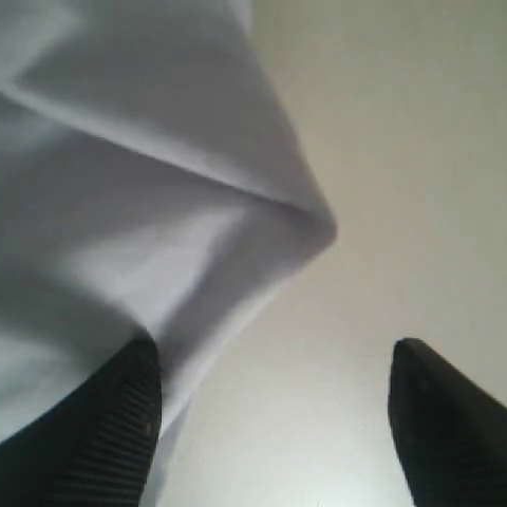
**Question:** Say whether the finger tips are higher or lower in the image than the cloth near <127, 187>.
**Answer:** lower

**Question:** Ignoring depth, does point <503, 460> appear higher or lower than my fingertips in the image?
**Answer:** lower

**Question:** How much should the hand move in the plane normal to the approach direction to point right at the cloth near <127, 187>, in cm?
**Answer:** left: 3.4; up: 4.2

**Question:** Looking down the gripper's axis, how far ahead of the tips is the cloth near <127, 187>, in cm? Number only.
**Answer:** 1.4

